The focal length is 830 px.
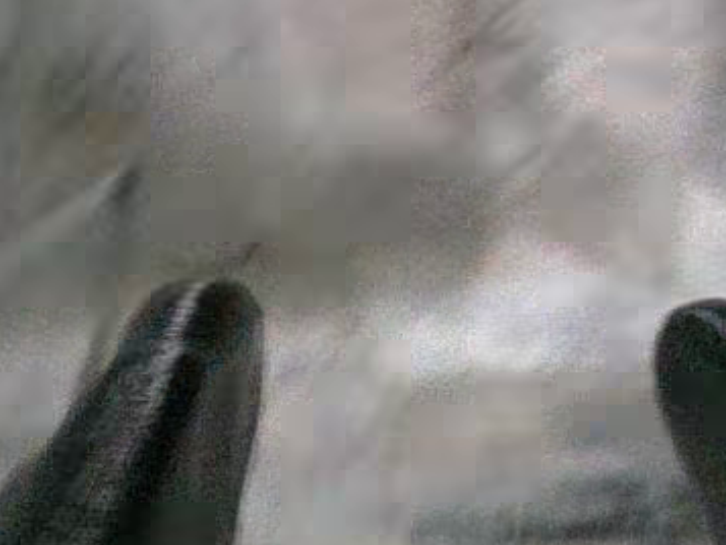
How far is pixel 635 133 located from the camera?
0.846m

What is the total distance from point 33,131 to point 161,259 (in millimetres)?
236

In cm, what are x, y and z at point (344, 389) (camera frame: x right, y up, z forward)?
(-1.6, -11.0, 78.3)

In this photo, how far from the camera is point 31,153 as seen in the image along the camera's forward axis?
0.945 m

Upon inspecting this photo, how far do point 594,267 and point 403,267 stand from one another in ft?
0.619

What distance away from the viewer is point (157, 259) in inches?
34.29

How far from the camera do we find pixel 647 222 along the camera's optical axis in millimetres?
812

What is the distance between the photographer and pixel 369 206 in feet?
2.825

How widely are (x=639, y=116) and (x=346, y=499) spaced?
0.488 m

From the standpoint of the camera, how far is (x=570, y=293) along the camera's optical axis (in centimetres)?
79.4

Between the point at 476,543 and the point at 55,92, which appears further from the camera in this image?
the point at 55,92

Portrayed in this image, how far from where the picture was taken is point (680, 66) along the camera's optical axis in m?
0.867

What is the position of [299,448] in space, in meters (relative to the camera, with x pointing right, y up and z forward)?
(-0.057, -0.161, 0.762)

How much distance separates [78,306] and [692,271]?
0.617m

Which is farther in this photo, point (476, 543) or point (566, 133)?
point (566, 133)

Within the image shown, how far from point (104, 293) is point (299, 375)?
22.8cm

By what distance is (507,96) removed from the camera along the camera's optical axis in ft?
2.910

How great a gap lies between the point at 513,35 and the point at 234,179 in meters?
0.347

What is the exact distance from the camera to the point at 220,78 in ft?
3.115

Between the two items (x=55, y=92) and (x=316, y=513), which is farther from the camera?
(x=55, y=92)

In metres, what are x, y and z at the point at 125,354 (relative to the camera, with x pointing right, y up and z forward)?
(-0.023, -0.008, 0.081)
